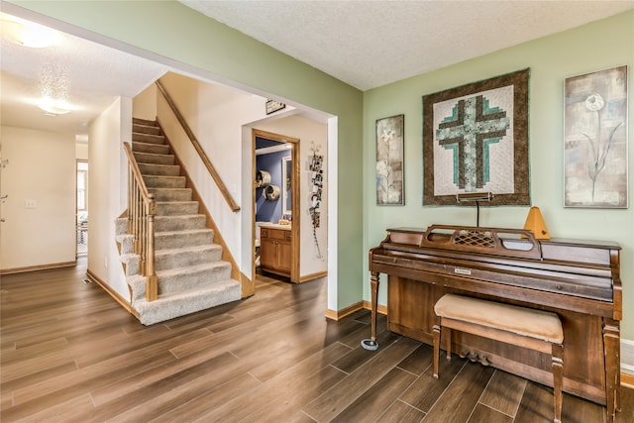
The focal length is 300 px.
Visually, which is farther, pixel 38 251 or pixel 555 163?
pixel 38 251

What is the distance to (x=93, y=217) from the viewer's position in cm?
440

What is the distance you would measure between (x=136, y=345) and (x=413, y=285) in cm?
242

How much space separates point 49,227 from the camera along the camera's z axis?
5.30 metres

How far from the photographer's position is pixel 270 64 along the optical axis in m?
2.43

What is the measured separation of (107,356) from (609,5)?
4256 millimetres

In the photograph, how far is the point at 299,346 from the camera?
2.49m

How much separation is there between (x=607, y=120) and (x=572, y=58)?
523 mm

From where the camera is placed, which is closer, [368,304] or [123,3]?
[123,3]

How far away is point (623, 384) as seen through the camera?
193cm

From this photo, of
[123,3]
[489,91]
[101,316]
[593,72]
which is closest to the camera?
[123,3]

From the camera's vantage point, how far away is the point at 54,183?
535 cm

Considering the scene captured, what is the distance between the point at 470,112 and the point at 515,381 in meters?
2.07

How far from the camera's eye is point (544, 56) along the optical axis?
2.23 m

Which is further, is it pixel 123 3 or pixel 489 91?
pixel 489 91

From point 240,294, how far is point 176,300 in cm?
77

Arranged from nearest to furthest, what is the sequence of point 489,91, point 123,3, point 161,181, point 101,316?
point 123,3, point 489,91, point 101,316, point 161,181

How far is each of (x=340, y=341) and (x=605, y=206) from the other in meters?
2.16

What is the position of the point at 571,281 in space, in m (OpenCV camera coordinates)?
(1.43, 0.40, 1.67)

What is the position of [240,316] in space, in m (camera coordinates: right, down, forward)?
(-0.81, 1.10, 3.12)

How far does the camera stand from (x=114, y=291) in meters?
3.66

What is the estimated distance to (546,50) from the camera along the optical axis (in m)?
2.22

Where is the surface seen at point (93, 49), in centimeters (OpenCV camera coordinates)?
(-176, -128, 235)
